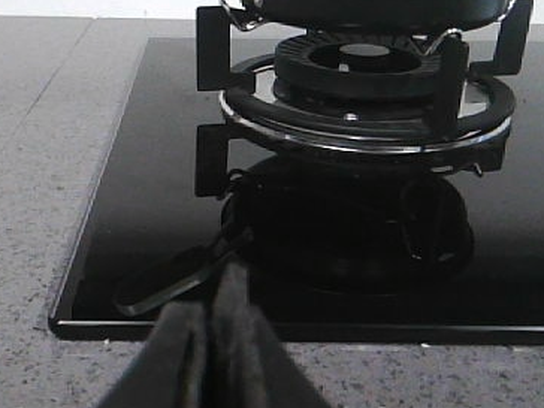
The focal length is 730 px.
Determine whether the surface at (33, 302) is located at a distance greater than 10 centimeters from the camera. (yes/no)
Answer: yes
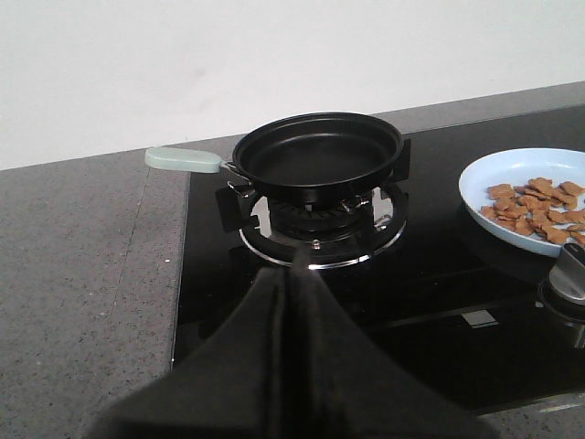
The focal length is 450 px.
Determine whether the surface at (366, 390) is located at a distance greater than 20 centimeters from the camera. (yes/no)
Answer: no
